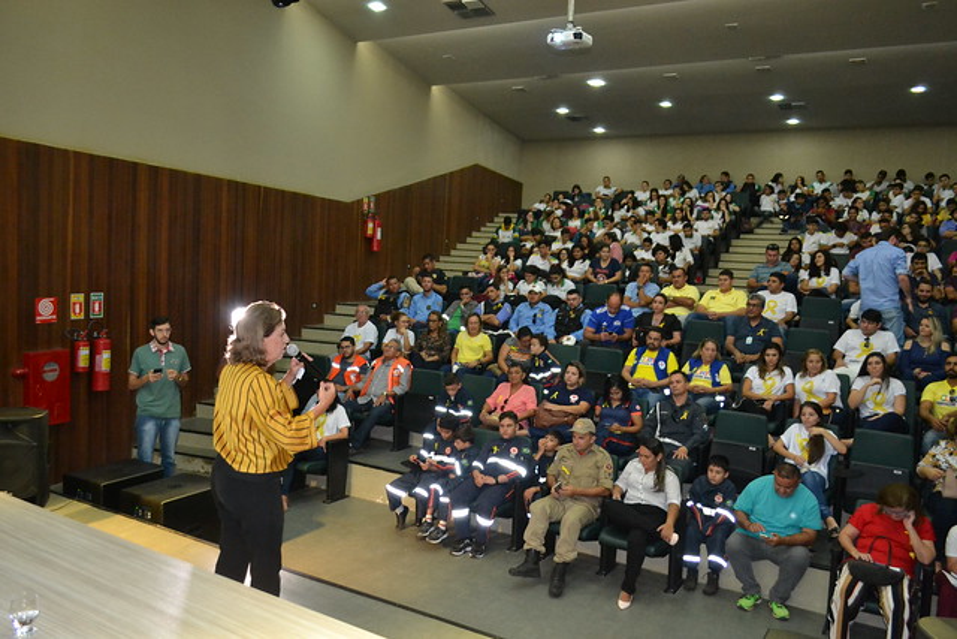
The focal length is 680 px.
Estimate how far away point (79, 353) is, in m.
5.867
